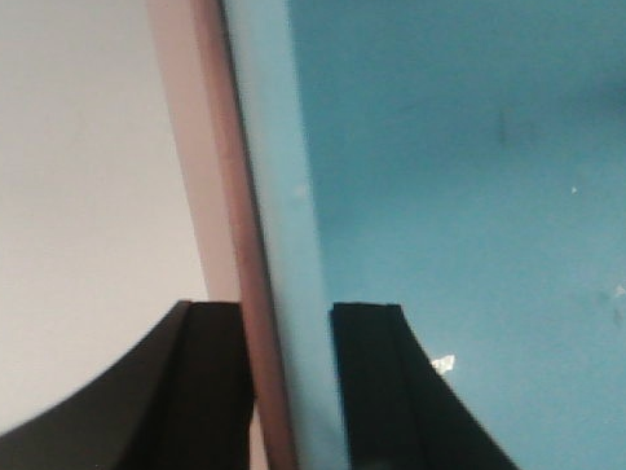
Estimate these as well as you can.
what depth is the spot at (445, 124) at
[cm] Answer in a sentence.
From the viewpoint of this photo, the spot at (445, 124) is 19.2 centimeters away.
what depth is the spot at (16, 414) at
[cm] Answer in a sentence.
From the viewpoint of this photo, the spot at (16, 414) is 30.6 centimeters away.
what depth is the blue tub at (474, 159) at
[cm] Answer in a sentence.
From the viewpoint of this photo, the blue tub at (474, 159) is 19.7 centimeters away.
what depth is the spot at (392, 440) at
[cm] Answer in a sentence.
From the viewpoint of this photo, the spot at (392, 440) is 7.9 centimeters away.
